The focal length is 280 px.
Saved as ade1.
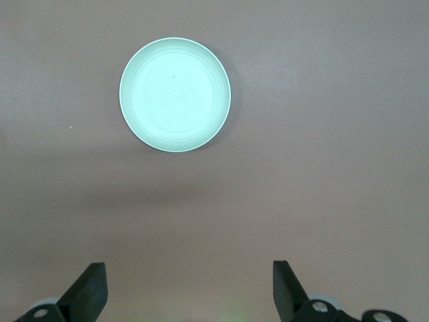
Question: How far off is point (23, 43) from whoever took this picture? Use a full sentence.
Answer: The distance from the camera to point (23, 43) is 571mm.

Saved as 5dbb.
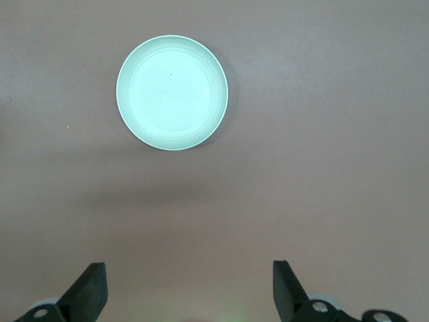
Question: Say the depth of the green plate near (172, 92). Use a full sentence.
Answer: In camera coordinates, the green plate near (172, 92) has a depth of 582mm.

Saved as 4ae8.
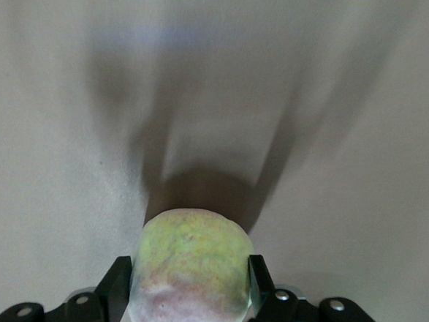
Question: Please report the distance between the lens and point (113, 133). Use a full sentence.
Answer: The distance between the camera and point (113, 133) comes out to 149mm.

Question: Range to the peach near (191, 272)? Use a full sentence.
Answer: The peach near (191, 272) appears at a camera distance of 131mm.

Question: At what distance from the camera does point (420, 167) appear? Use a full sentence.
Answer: Along the camera's viewing axis, point (420, 167) is 170mm out.

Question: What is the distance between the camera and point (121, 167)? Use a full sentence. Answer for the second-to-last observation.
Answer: Measured from the camera, point (121, 167) is 620mm away.

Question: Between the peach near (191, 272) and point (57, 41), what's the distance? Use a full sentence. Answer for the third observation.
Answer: In the real scene, the peach near (191, 272) and point (57, 41) are separated by 123mm, point to point.

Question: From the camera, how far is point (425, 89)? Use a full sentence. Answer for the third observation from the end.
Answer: Point (425, 89) lies at roughly 579mm from the camera.

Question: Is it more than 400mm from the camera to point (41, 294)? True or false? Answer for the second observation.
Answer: true

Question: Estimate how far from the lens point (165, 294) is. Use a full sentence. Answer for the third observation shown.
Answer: Judging by eye, point (165, 294) is 129mm from the camera.

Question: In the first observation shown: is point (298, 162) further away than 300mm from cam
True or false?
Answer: true

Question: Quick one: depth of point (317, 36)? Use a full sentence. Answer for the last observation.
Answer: Point (317, 36) is at a depth of 132mm.

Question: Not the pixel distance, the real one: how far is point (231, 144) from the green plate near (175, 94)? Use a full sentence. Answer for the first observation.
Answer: Going straight from point (231, 144) to the green plate near (175, 94) covers 156mm.

